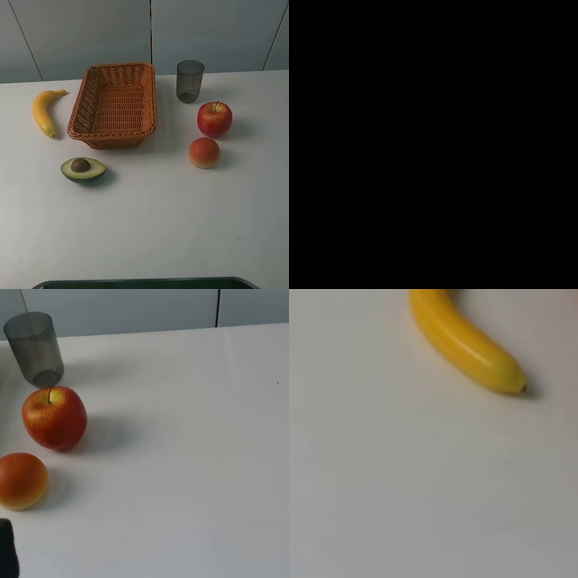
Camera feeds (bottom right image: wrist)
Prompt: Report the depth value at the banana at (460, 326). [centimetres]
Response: 46 centimeters

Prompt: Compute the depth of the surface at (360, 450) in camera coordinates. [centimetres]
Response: 43 centimeters

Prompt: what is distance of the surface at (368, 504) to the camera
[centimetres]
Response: 40 centimeters

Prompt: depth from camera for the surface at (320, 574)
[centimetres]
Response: 36 centimeters

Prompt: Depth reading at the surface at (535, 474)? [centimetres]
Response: 41 centimeters

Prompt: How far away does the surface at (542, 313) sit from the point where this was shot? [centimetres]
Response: 52 centimeters

